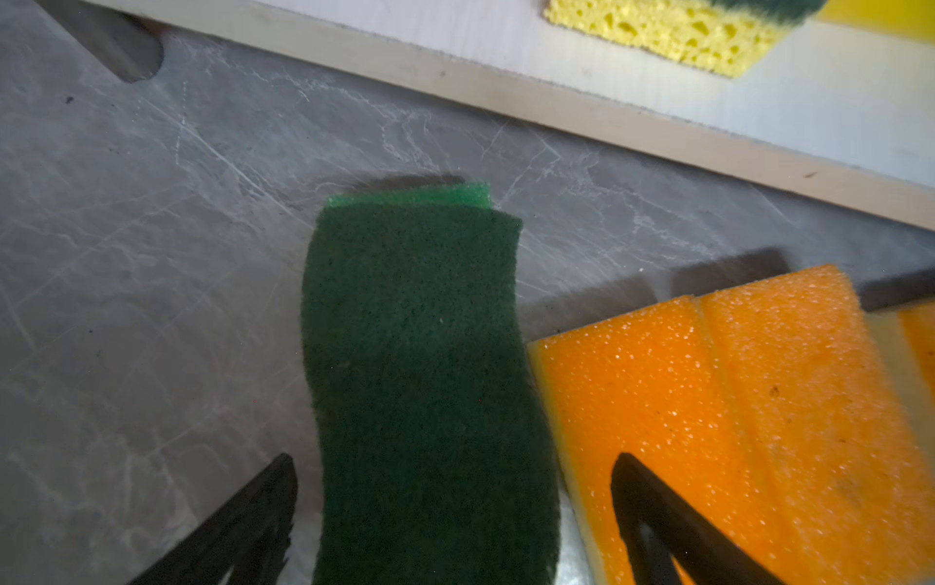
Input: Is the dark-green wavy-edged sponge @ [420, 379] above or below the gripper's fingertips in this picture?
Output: The dark-green wavy-edged sponge @ [420, 379] appears above the gripper's fingertips in the picture.
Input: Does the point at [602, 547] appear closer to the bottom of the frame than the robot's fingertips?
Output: Yes.
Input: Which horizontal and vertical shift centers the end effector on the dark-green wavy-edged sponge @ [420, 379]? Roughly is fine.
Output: 10 millimeters to the left and 23 millimeters up.
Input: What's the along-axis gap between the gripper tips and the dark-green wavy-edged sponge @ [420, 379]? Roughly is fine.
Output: 13 millimeters ahead.
